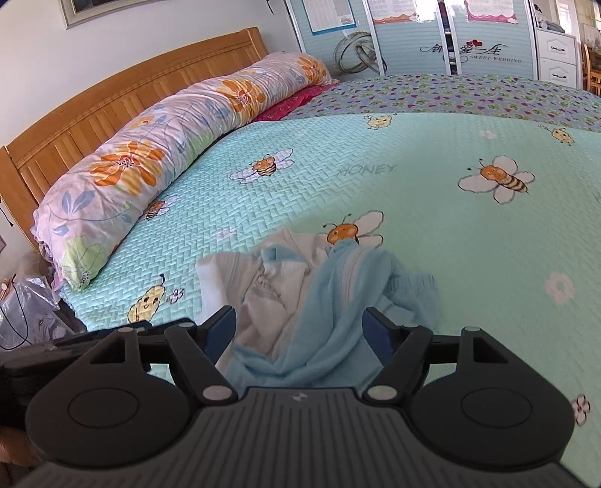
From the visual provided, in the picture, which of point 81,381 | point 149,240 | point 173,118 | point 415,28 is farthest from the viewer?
point 415,28

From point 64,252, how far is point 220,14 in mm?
1769

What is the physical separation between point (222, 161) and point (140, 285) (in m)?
0.52

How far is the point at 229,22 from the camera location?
1400 mm

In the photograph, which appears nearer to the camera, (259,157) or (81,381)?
(81,381)

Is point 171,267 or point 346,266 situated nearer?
point 346,266

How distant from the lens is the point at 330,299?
28.5 centimetres

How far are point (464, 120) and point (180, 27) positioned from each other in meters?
1.55

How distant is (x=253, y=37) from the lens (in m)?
1.43

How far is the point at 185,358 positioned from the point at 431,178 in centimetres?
52.8

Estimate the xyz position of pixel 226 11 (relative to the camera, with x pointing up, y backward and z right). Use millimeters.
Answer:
(1581, -1354, -512)

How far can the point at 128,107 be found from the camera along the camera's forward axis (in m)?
0.93

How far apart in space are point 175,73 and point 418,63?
1.83 m

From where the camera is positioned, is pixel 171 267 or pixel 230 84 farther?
pixel 230 84

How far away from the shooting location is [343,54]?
6.571 ft

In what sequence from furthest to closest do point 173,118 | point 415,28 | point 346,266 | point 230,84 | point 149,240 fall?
point 415,28 > point 230,84 > point 173,118 > point 149,240 > point 346,266

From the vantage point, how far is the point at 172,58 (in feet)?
3.44

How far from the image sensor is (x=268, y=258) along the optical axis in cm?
34.4

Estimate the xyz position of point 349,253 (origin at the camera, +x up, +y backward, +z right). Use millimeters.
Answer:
(-9, -317, 54)

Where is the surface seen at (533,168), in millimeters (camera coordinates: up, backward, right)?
(159, -417, 477)

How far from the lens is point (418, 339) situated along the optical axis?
8.0 centimetres

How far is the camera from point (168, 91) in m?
1.08

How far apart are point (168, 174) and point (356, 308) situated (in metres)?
0.70
